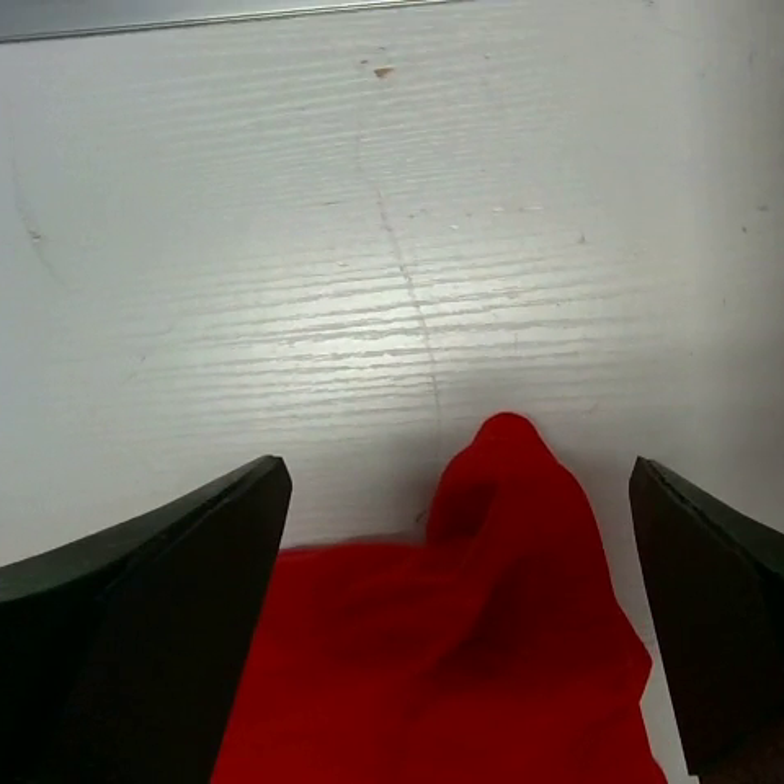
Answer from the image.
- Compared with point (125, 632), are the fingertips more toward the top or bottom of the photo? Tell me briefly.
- The fingertips are nearer the top of the photo than point (125, 632).
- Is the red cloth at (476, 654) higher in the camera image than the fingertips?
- No.
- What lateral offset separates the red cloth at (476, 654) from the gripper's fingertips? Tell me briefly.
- Something like 0.3 cm to the right.
